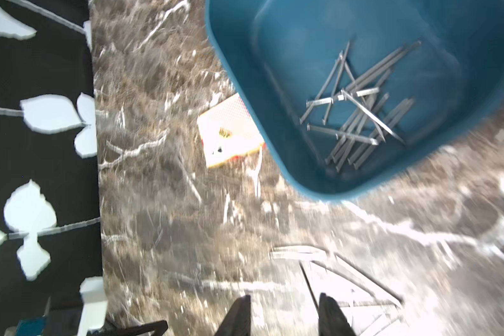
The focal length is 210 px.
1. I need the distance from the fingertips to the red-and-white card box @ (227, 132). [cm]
About 22.4 cm.
